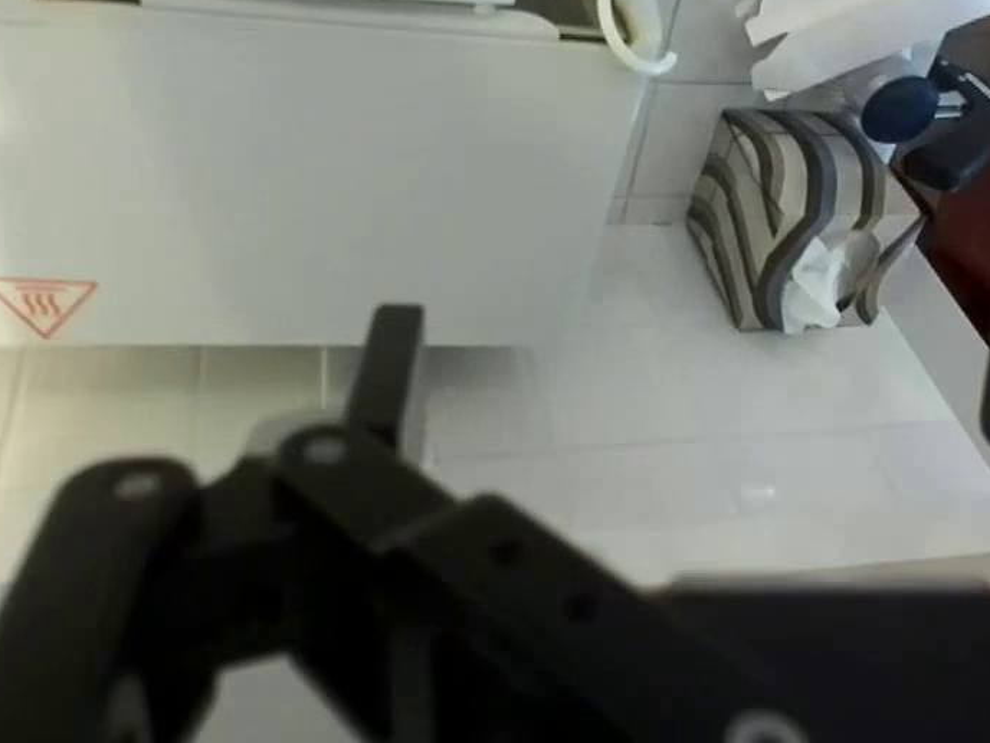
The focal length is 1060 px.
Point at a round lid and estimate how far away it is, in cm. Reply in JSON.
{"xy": [904, 104], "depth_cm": 77.0}
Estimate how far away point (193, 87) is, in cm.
49.3
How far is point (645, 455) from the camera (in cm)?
69.4
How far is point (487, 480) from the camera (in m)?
0.664
